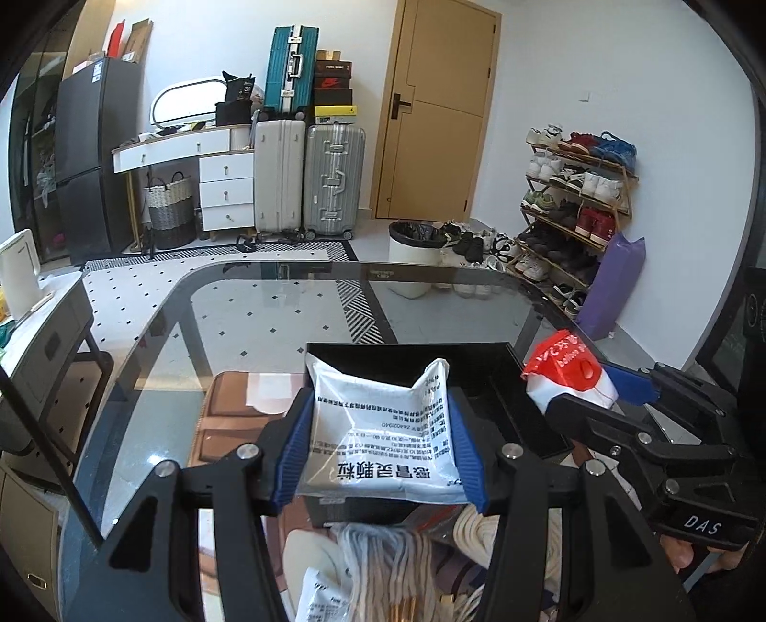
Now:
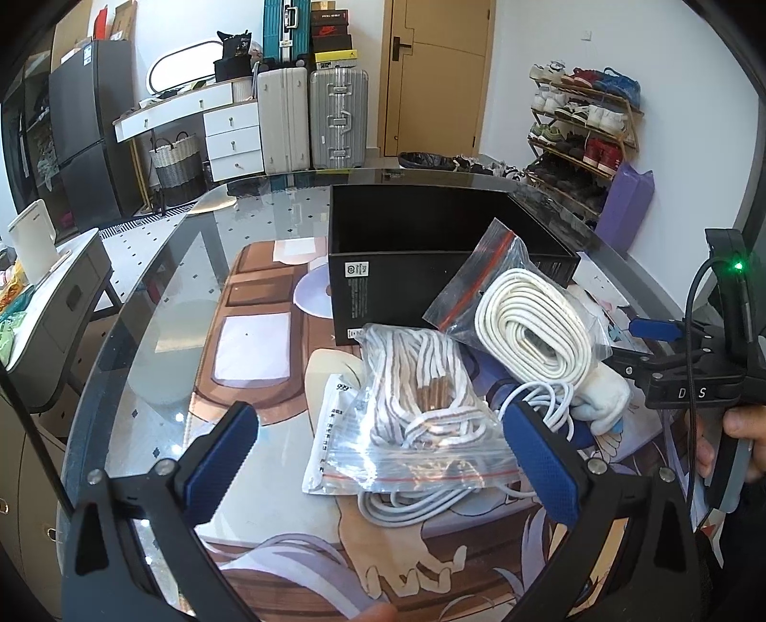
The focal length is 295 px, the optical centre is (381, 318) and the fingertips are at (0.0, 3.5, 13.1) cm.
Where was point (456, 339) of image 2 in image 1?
[431, 537]
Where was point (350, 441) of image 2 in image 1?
out of view
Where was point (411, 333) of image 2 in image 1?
[386, 541]
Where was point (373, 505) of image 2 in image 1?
out of view
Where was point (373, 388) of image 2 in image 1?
[348, 610]
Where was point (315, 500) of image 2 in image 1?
out of view
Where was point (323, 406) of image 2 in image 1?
[302, 597]
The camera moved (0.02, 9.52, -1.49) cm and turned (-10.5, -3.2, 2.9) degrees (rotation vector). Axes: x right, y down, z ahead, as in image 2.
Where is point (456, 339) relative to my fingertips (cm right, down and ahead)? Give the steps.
In image 1: (431, 537)
Lens distortion: too large to triangulate
Estimated depth ≈ 18.1 cm
Right of the camera = (x − centre x) × depth / focal length = (456 − 381) × 18.1 / 295 = 4.6 cm
Down from the camera = (y − centre y) × depth / focal length = (339 − 318) × 18.1 / 295 = 1.3 cm
From the fingertips = (right, down, depth) − fingertips = (4.6, 1.3, 18.1) − (0.0, 3.5, 13.1) = (4.6, -2.2, 5.0) cm
Would closing now pinch that exact spot? no
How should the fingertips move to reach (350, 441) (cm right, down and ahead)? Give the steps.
In image 1: out of view, so can't triangulate
Estimated depth ≈ 11.2 cm
Right of the camera ≈ -1.3 cm
Down from the camera ≈ 5.0 cm
From the fingertips = (right, down, depth) − fingertips = (-1.3, 5.0, 11.2) − (0.0, 3.5, 13.1) = (-1.3, 1.5, -1.9) cm
Would closing now pinch that exact spot? maybe
